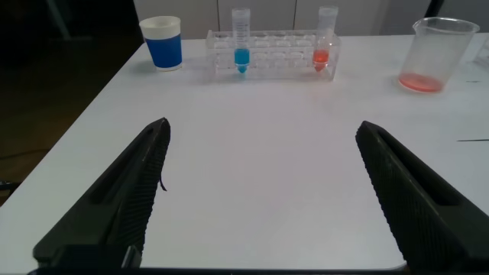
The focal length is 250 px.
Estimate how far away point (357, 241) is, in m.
0.231
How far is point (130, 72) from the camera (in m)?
0.518
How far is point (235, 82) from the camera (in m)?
0.465
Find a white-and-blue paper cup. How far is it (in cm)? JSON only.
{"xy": [160, 27], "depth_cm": 44.9}
